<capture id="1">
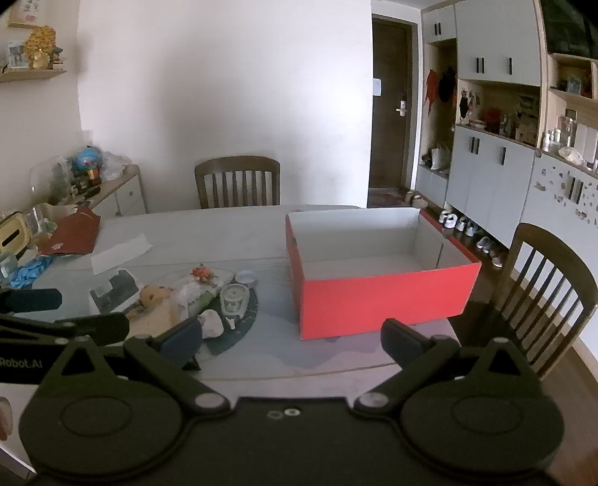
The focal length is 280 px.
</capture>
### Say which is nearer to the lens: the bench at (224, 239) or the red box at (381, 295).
the red box

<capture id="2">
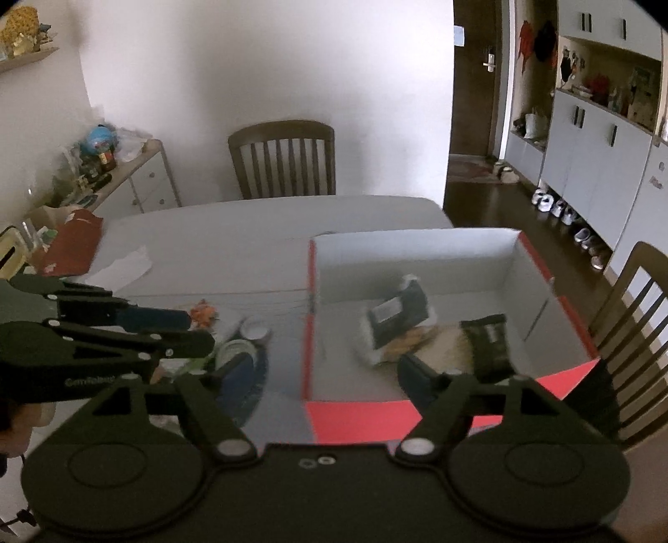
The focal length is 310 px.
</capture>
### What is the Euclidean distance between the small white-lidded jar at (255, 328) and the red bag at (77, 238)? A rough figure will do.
2 feet

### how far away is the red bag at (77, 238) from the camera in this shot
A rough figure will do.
2 feet

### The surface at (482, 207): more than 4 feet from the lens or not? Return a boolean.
true

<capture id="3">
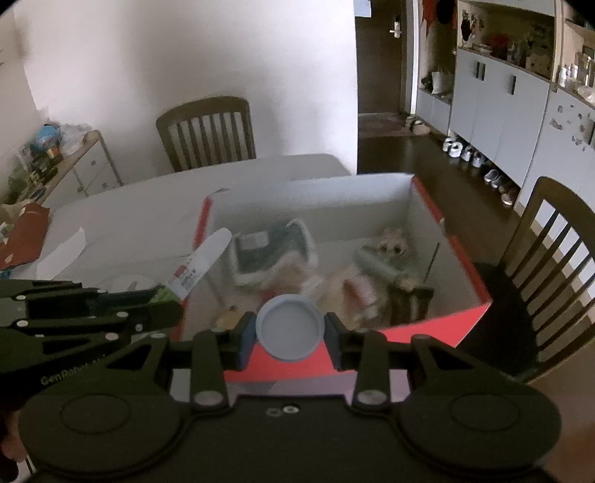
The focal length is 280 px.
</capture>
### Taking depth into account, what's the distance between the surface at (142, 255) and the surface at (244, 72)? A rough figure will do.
3 feet

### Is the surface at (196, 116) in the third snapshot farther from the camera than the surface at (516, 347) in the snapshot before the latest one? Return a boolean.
true

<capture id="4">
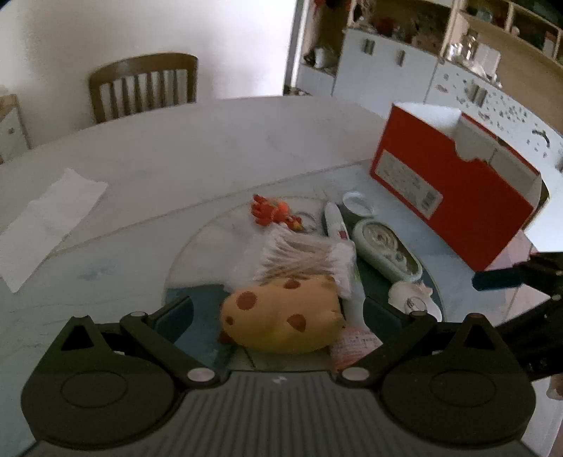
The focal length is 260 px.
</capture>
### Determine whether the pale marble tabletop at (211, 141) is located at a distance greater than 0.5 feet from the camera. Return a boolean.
true

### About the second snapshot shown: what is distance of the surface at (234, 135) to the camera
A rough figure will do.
4 feet

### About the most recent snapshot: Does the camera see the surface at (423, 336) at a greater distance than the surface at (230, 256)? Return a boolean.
false

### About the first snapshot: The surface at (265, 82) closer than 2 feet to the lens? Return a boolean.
false

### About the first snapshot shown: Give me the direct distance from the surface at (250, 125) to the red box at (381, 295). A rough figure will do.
4 feet

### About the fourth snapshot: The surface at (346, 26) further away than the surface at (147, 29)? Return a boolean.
true

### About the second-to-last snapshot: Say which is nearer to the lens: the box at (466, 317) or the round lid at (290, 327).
the round lid

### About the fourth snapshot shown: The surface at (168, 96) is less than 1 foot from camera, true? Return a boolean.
false

